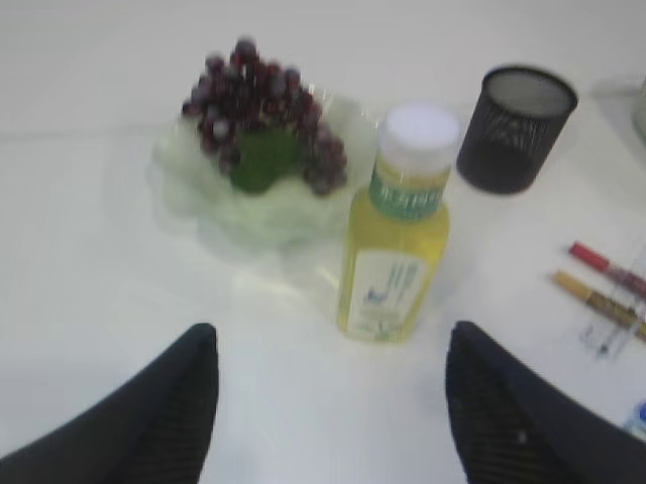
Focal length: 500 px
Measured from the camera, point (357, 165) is 18.9 in away.
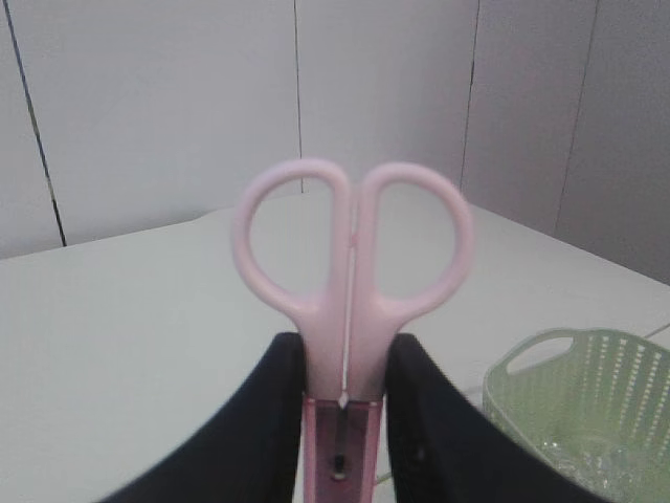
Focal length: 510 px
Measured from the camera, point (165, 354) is 19.9 in away.
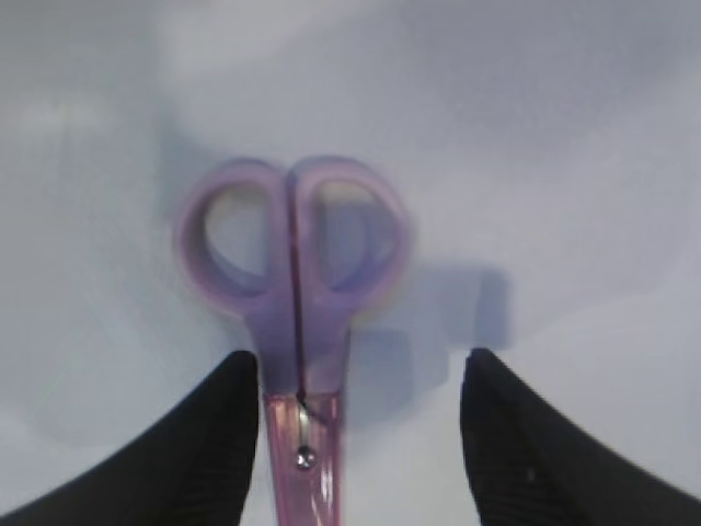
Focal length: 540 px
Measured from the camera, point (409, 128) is 4.6 in away.
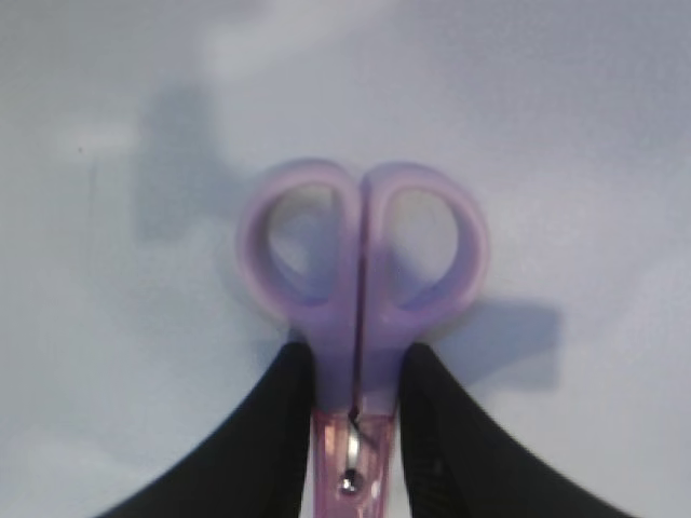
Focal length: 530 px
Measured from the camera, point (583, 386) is 4.7 in away.
